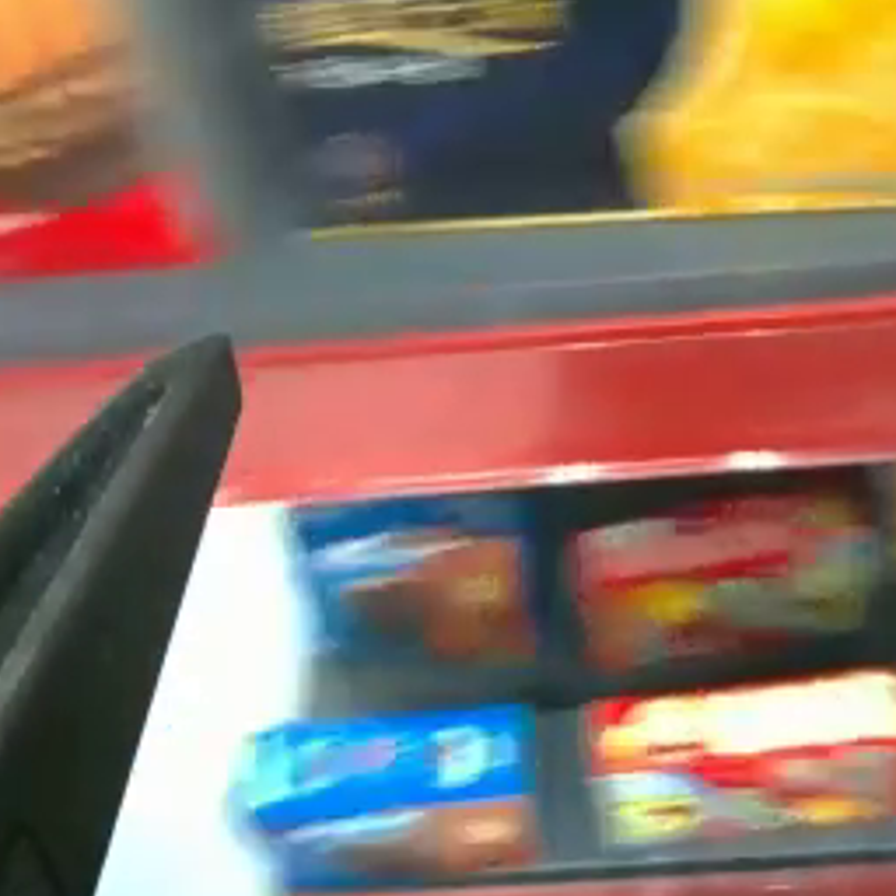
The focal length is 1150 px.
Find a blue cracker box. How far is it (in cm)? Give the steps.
Pixel: (386, 799)
Edge pixels: (243, 810), (530, 789)
Apparent size = √((530 - 243)² + (810 - 789)²) = 288 px
True size ≈ 13.1 cm
Distance from the camera = focal length · true size / apparent size = 1150 · 13.1 / 288 = 52.3 cm
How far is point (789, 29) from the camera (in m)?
0.241
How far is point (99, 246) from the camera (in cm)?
28.6
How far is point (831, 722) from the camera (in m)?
0.541
